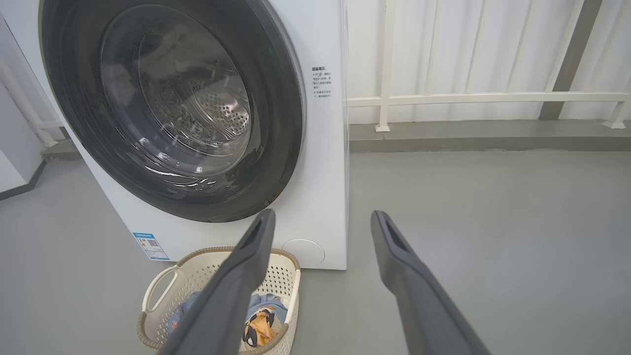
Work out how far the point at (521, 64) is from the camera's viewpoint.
1022 mm.

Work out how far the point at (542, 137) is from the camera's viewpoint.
1027 mm.

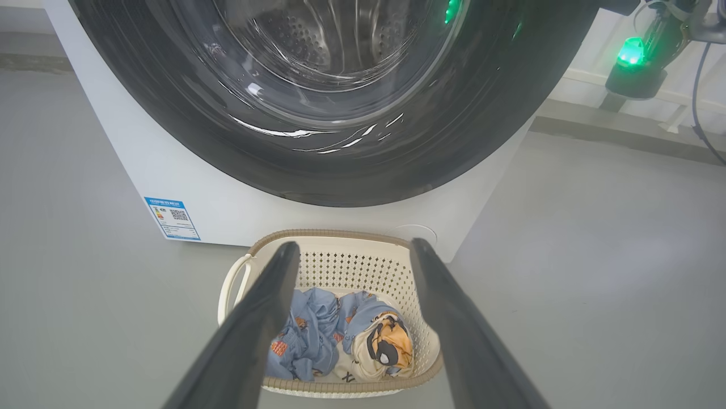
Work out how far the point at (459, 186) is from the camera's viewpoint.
438 mm.

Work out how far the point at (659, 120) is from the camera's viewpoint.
1205 mm.

